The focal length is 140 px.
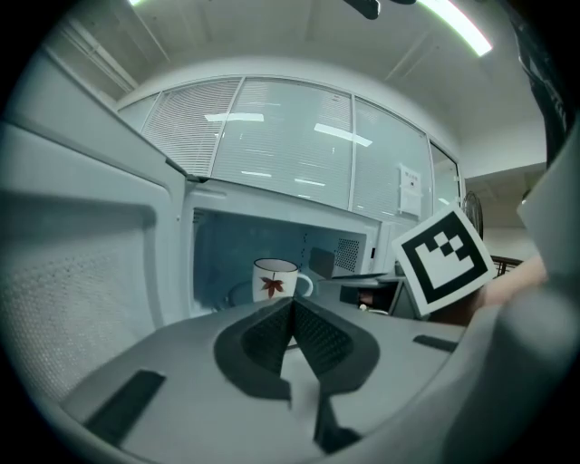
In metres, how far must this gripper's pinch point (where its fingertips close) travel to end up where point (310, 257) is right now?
0.305

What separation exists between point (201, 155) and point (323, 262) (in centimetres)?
117.4

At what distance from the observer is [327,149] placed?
0.959 metres

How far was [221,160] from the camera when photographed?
90.0cm

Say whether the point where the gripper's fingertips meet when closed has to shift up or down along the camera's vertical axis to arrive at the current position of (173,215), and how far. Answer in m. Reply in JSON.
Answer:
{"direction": "up", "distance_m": 0.067}

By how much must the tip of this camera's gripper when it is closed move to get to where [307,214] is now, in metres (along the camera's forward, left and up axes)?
(0.073, -0.015, 0.077)

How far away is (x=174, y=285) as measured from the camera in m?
0.103

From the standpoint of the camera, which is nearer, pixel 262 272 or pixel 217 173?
pixel 262 272

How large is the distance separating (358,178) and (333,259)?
938mm

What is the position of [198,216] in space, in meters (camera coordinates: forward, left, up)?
(0.152, 0.115, 0.019)

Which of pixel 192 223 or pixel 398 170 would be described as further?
pixel 398 170

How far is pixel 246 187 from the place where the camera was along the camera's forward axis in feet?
0.477

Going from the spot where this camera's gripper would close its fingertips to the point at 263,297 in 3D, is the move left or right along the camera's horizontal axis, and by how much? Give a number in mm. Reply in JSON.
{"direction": "left", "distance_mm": 51}

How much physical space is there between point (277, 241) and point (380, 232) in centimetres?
29.6

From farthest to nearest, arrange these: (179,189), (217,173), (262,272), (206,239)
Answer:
(217,173)
(206,239)
(262,272)
(179,189)

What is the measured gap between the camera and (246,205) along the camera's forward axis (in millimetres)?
148

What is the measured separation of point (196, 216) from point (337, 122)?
1332 mm

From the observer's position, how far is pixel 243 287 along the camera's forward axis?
32.2 cm

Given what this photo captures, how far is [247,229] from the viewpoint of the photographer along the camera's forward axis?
400 millimetres

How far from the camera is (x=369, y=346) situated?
4.2cm

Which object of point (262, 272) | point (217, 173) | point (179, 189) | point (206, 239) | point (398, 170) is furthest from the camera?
point (398, 170)

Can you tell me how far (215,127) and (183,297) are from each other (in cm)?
130.8

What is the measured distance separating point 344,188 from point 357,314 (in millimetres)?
1059

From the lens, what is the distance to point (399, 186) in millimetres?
1037

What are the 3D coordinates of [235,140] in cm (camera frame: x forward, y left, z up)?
(90.1, 43.1, 70.9)

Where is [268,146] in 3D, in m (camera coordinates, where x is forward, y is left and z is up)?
(0.923, 0.166, 0.640)

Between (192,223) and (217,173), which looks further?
(217,173)
